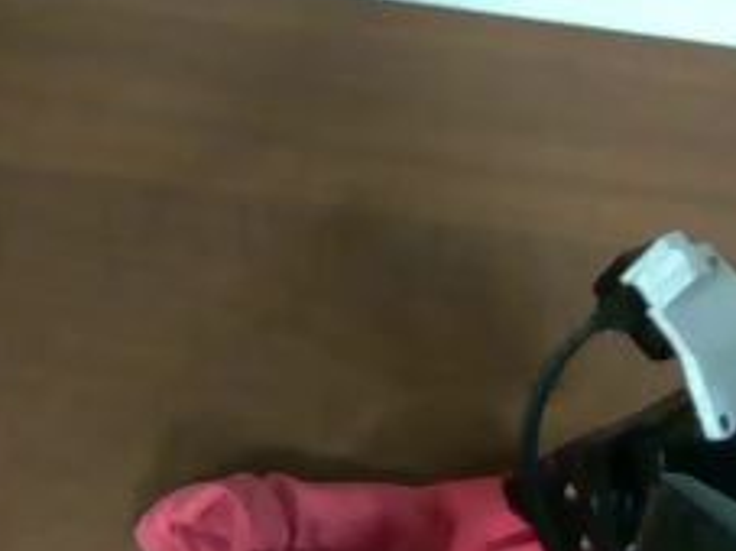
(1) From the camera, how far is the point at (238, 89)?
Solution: Roughly 63.1 cm from the viewpoint.
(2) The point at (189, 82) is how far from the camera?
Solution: About 62.7 cm.
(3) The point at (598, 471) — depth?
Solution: It's about 42.9 cm away.
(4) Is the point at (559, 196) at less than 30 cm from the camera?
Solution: No
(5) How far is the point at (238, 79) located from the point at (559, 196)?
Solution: 20.2 cm or so.
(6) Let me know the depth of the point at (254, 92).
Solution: Depth: 63.2 cm.
